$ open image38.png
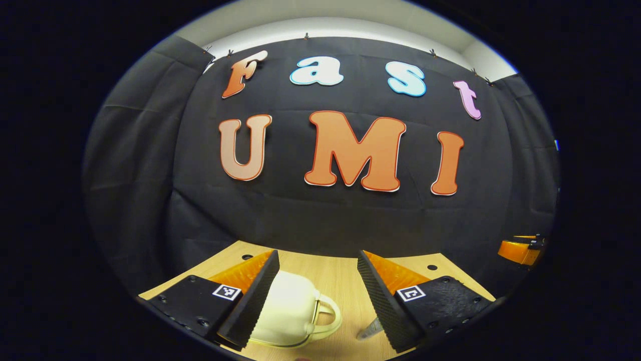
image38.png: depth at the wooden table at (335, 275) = 55 cm
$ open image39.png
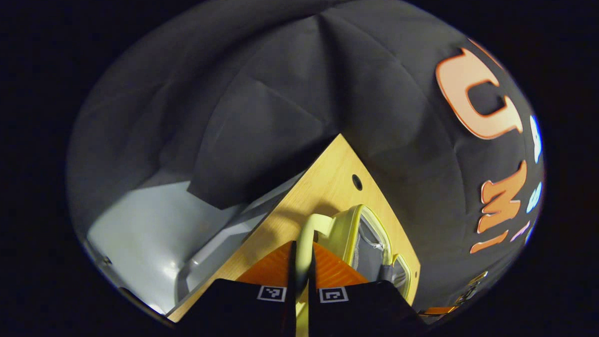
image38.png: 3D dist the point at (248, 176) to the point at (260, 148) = 15 cm
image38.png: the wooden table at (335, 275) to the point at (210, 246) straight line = 64 cm
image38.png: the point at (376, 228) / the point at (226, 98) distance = 101 cm
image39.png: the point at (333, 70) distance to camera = 42 cm
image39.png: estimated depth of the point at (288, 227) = 22 cm
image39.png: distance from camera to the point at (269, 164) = 72 cm
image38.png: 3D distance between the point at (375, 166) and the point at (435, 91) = 53 cm
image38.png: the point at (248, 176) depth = 65 cm
